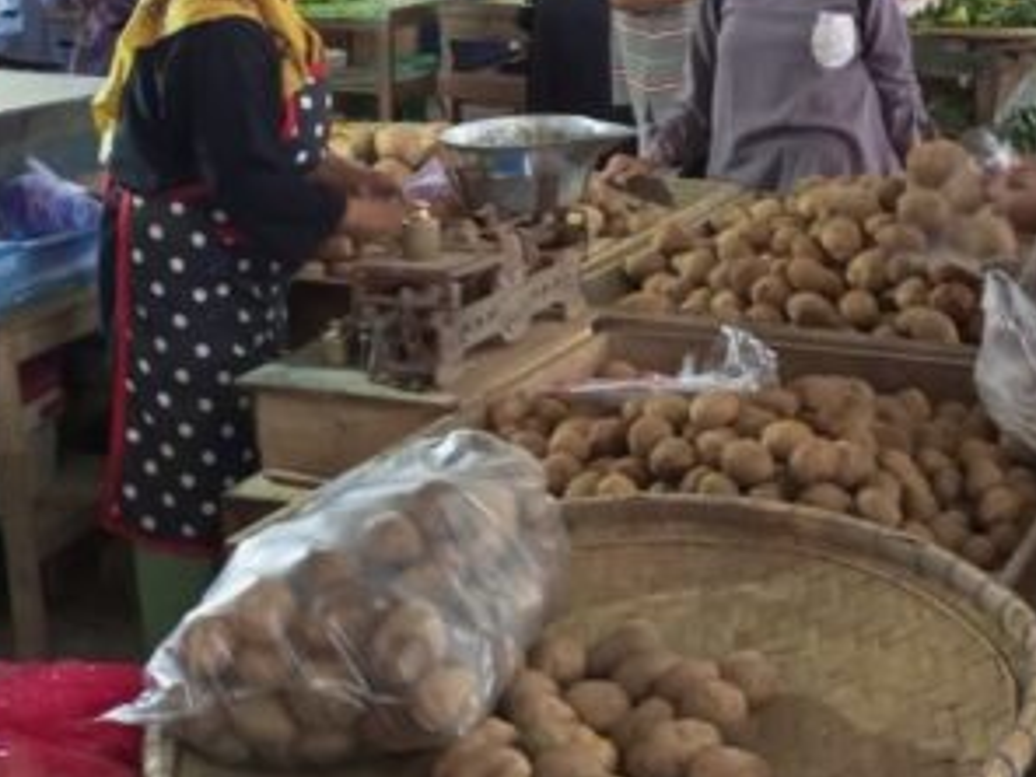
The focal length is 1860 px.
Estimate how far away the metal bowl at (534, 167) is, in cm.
314.3
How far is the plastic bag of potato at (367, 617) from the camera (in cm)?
161.9
